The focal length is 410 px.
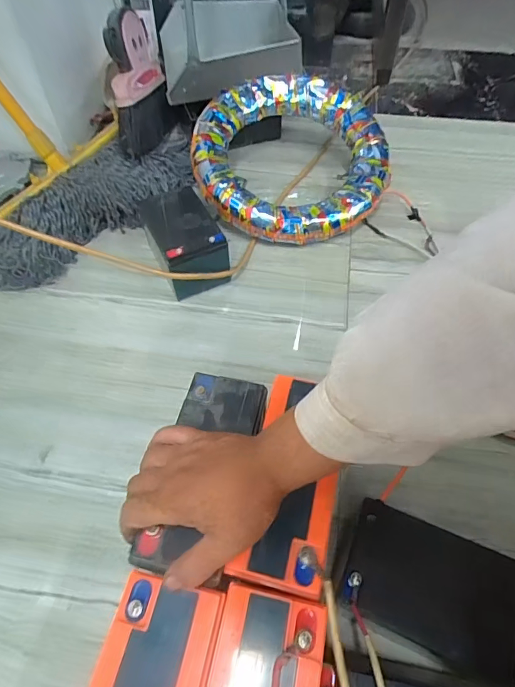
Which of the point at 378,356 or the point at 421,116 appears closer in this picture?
the point at 378,356

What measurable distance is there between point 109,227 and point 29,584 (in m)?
0.599

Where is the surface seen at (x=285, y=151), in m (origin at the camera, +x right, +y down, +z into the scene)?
(0.066, -0.451, 0.975)

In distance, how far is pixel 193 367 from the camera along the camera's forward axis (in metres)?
0.640

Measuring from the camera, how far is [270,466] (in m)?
0.296

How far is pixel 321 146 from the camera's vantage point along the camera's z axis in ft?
3.308

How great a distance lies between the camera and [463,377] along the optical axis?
217 mm

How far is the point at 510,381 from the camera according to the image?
0.204 meters

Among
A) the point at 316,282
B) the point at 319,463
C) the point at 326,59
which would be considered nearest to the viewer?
the point at 319,463

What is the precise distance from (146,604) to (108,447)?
28.5 cm

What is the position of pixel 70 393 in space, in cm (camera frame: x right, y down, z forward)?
(-27.8, 7.4, 61.6)

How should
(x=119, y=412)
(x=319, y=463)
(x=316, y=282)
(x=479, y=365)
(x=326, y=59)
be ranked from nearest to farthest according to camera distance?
(x=479, y=365), (x=319, y=463), (x=119, y=412), (x=316, y=282), (x=326, y=59)

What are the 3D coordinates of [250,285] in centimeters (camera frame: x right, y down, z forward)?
(-1.3, -10.2, 73.1)

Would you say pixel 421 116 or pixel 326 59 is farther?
pixel 326 59

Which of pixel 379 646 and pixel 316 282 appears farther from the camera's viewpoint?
pixel 316 282

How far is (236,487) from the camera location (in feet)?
0.979

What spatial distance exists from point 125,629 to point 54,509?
0.887 feet

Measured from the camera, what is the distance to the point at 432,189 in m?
0.868

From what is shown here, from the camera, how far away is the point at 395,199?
2.761 feet

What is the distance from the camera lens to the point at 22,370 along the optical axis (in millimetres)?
637

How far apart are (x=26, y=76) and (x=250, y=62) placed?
44.5 cm

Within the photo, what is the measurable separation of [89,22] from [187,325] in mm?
720

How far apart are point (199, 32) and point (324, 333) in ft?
2.916
